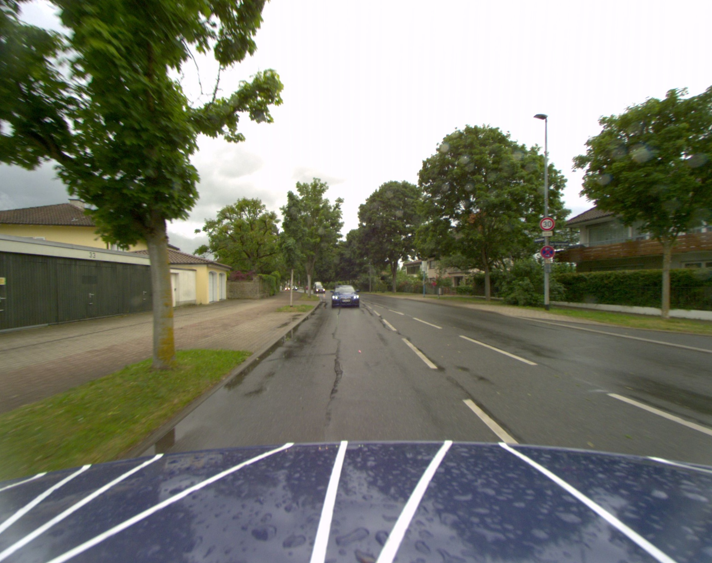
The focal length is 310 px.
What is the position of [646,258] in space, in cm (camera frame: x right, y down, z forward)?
(1793, -141, 1981)

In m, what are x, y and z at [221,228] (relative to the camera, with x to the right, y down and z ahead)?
(-13.04, -5.12, 29.31)

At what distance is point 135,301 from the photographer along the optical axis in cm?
1396

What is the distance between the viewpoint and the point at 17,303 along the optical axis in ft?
29.1

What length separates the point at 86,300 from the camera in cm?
1132

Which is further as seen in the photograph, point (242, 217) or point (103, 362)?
point (242, 217)

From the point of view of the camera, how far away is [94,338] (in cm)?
857

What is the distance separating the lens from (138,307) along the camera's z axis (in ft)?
46.5

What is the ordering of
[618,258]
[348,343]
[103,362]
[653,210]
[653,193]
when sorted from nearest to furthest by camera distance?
[103,362]
[348,343]
[653,193]
[653,210]
[618,258]

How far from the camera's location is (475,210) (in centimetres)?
2088

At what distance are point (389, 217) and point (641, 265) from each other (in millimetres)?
22102

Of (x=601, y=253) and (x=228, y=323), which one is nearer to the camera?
(x=228, y=323)

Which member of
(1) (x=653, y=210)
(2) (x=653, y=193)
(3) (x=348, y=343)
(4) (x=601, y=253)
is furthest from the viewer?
(4) (x=601, y=253)

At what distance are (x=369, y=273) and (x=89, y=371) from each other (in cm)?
4937

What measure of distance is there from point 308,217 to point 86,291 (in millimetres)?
21781

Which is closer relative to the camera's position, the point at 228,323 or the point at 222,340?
the point at 222,340

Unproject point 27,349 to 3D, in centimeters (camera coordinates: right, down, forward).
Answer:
(-787, 163, 705)

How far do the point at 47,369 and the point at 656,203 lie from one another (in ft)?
55.4

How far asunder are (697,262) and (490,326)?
15.9 m

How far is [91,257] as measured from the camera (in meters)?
11.5

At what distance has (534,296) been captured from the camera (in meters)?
17.0

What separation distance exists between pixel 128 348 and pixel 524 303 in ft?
55.0

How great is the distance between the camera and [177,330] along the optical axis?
33.7 feet
